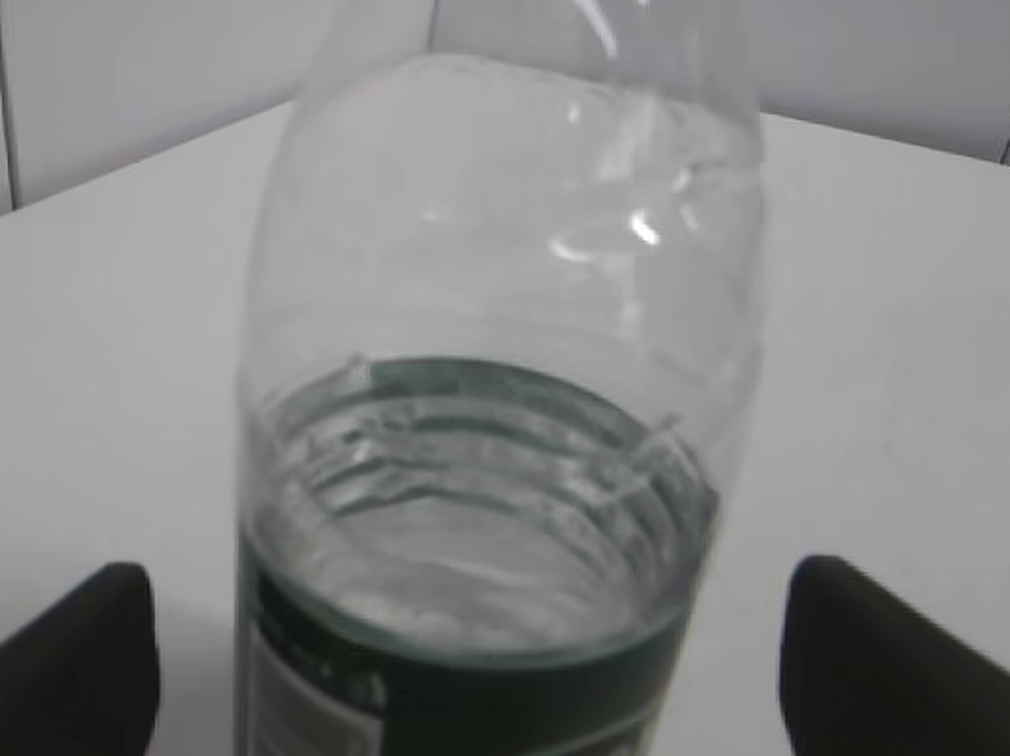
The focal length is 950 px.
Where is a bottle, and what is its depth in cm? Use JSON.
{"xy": [503, 320], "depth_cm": 34.0}
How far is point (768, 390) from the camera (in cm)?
31.5
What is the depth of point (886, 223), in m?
0.46
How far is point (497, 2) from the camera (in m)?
0.65
